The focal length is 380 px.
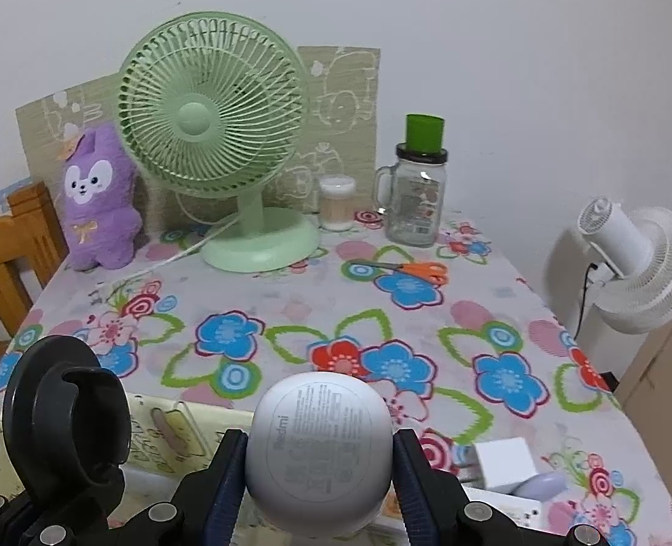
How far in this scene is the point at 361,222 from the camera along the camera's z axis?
1.988 ft

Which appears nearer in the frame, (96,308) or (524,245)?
(96,308)

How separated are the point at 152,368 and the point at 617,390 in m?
1.507

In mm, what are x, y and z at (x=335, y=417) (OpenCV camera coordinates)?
(0, 42, 105)

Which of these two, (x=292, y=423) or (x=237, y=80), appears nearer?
(x=292, y=423)

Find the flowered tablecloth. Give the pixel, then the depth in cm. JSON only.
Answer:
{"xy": [384, 316], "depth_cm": 40.5}

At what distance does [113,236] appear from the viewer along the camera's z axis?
47.6 cm

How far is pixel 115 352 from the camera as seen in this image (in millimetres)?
351

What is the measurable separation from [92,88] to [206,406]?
0.548 m

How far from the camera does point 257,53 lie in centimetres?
31.1

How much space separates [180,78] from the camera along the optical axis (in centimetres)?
31.3

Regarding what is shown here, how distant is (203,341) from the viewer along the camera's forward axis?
0.368 meters

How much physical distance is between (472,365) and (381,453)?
0.275 metres

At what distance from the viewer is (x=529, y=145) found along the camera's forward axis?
62.8 cm

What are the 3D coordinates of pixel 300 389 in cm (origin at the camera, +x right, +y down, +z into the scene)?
(-1.1, 3.6, 11.2)

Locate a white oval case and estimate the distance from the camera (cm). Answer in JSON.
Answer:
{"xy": [319, 455], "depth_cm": 9.6}

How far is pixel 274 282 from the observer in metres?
0.457

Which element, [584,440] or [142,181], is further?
[142,181]

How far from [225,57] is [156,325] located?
0.293 m
